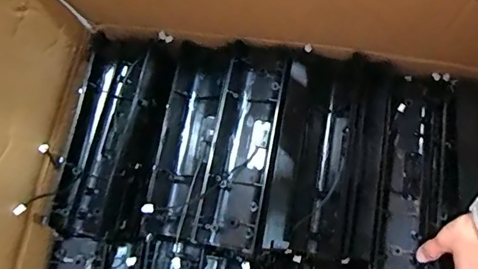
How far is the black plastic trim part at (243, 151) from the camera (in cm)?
55.3
